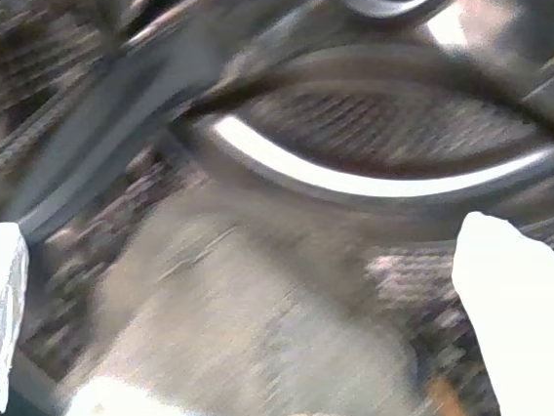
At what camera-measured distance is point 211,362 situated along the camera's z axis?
292 mm

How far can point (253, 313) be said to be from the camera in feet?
1.003

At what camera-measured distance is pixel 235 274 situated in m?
0.322

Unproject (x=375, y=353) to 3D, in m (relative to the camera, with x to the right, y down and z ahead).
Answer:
(0.041, 0.063, 0.274)

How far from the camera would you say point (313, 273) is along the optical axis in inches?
13.03

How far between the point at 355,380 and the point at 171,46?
458 millimetres

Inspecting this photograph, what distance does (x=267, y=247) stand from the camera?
1.114ft

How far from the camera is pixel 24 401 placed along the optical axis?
32.6 cm

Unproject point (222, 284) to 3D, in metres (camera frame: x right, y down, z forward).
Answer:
(-0.028, 0.039, 0.318)

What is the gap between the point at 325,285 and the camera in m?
0.324

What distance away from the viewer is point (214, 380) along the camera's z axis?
287 mm

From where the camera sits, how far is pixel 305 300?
306mm

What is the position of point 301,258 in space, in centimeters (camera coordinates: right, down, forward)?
(1.2, 2.7, 34.2)
